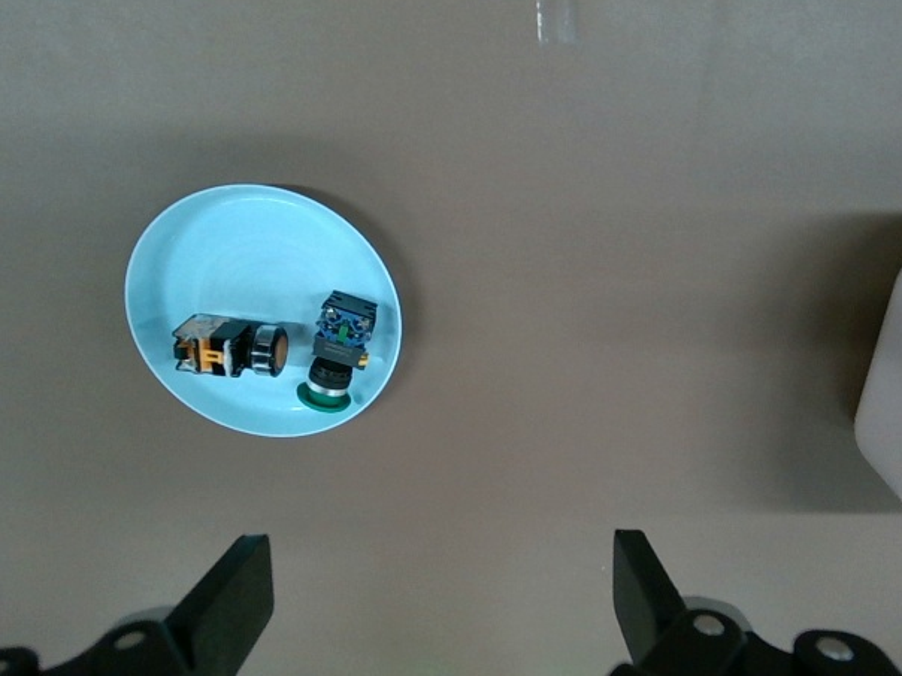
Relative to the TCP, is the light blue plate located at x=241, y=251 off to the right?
No
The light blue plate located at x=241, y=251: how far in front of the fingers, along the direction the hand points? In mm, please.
234
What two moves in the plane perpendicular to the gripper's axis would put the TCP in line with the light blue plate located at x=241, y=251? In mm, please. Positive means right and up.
(-153, 91)
